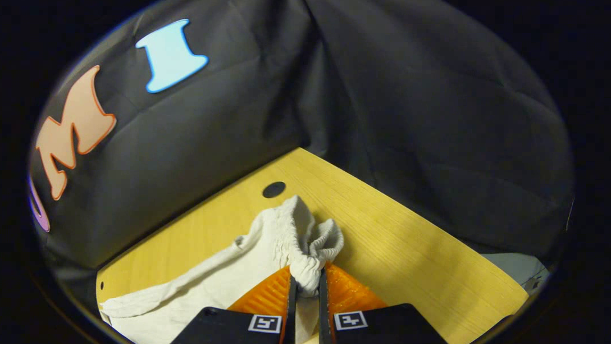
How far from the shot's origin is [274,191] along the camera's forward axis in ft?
1.146

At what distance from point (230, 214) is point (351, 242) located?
0.788 ft

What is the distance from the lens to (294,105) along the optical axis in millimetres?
510

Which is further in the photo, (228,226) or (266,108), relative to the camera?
(266,108)

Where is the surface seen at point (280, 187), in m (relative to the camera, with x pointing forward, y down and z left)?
(0.355, 0.035, 0.048)

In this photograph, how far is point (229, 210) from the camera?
0.342 meters

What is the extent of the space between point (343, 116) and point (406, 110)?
0.697 feet

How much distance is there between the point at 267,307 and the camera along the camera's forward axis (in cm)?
6.4

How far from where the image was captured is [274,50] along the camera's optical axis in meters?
0.408

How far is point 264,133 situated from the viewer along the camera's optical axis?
49.6cm

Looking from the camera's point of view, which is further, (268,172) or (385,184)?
(385,184)

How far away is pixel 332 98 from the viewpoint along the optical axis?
1.789 ft

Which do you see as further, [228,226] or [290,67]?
[290,67]

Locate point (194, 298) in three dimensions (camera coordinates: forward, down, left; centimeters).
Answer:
(14.5, 17.4, 14.2)

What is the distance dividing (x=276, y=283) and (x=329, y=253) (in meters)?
0.057

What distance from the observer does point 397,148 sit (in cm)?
54.7

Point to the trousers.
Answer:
[280, 234]

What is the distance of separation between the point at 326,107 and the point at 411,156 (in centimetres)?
31.9
